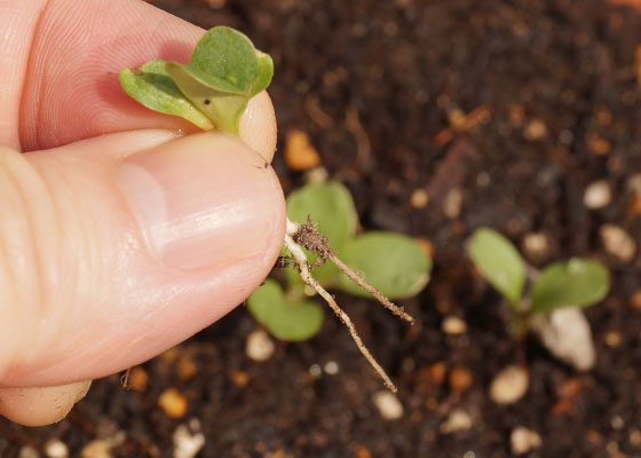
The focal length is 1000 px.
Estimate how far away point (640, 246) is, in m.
0.124
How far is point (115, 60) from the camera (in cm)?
9.2
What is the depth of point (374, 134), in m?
0.128
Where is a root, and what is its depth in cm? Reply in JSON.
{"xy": [326, 252], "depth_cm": 9.1}
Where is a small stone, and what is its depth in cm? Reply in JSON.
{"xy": [567, 337], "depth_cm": 11.4}
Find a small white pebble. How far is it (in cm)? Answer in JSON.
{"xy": [509, 385], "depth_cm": 11.4}
